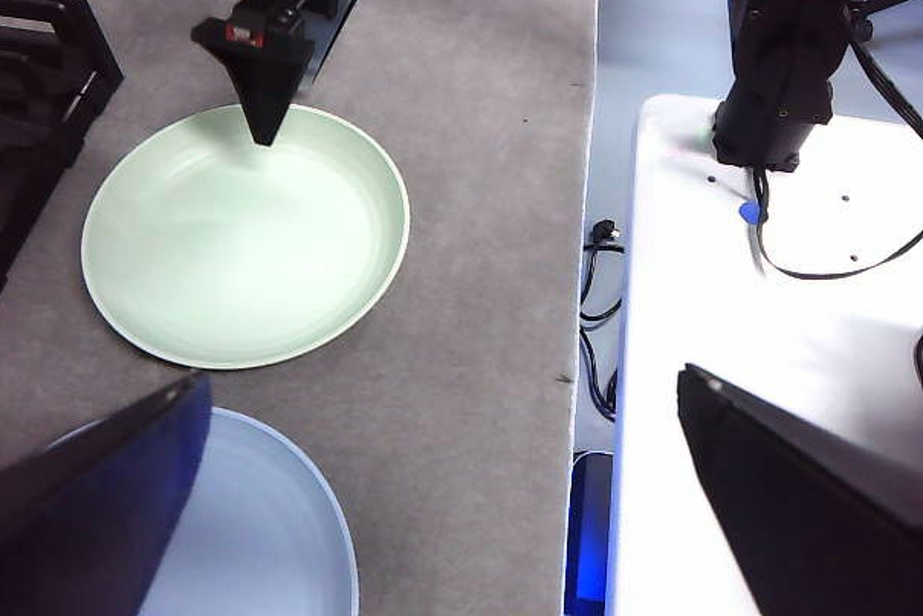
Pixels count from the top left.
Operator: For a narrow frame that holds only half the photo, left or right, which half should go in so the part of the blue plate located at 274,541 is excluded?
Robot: right
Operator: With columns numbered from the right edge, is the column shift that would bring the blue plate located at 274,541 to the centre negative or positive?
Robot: negative
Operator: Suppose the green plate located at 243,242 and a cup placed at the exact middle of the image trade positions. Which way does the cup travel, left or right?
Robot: left
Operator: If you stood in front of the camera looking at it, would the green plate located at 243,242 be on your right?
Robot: yes
